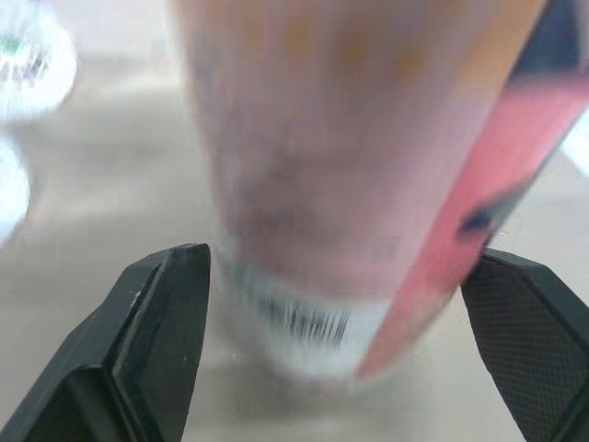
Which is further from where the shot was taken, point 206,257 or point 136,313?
point 206,257

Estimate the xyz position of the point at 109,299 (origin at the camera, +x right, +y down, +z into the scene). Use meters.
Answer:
(-0.034, 0.014, 0.064)

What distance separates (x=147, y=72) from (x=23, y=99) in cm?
6.2

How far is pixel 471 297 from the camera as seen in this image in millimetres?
84

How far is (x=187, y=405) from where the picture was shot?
7.4 centimetres

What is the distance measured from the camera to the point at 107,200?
13.5 cm

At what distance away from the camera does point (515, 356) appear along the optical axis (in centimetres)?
7.3

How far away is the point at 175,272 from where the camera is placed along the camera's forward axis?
0.07m

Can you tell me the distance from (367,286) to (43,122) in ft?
0.59

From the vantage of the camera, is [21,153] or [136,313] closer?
[136,313]

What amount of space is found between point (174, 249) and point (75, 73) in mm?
179

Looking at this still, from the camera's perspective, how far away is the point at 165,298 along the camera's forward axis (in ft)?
0.22

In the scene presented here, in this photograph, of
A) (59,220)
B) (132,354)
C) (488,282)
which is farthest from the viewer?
(59,220)

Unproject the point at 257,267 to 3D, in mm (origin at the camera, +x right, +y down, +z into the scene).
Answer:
(-8, 9, 75)

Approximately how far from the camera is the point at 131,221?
127 millimetres

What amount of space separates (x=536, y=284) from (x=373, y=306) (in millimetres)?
32

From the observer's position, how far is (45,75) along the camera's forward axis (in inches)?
7.77

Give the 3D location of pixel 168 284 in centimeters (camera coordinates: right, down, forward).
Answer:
(-2.5, 1.2, 6.9)

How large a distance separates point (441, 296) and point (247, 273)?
0.04 meters

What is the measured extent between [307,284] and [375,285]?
12 mm

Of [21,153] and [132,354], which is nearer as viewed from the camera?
[132,354]

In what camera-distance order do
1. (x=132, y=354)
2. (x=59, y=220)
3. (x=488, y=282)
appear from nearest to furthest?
1. (x=132, y=354)
2. (x=488, y=282)
3. (x=59, y=220)

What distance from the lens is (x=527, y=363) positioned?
0.07 meters
